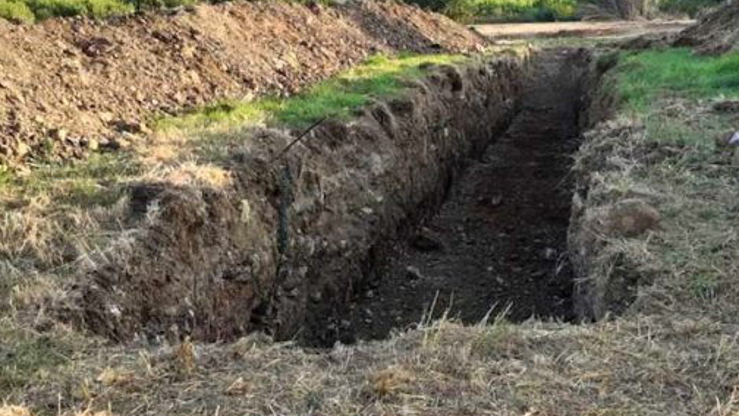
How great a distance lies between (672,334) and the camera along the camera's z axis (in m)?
4.05

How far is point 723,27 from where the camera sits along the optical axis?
56.5 ft

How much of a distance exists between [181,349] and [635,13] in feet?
133

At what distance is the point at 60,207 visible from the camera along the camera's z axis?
5.30 m

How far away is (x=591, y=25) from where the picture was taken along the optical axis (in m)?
35.9

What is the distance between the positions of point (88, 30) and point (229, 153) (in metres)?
3.64

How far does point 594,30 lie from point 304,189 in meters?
28.1

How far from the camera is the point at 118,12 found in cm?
1068

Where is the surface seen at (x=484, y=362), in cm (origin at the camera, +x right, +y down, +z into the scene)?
(53, 72, 366)

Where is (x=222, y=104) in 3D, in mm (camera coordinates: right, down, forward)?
(-1660, -1163, 8793)

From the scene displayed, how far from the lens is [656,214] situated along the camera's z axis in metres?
5.80

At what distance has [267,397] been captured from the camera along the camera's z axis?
3307 millimetres

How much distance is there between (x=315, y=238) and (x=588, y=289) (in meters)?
2.64

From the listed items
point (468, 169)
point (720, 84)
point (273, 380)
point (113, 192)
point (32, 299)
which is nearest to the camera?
point (273, 380)

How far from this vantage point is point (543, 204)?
10796mm

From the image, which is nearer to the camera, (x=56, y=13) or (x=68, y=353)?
(x=68, y=353)

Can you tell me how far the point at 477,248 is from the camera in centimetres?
937

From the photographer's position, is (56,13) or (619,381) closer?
(619,381)

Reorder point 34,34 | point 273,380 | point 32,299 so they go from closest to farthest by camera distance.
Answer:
point 273,380 → point 32,299 → point 34,34

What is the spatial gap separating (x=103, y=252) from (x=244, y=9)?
905 cm

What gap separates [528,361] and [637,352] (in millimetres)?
541

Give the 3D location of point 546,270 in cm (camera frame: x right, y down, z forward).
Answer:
(192, 68, 859)

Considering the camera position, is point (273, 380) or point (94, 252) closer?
point (273, 380)
